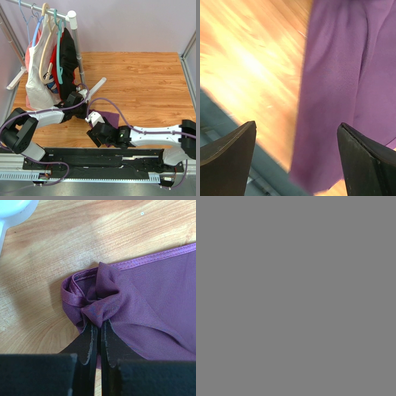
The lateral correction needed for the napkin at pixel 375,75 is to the right.
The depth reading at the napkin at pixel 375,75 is 0.207 m.
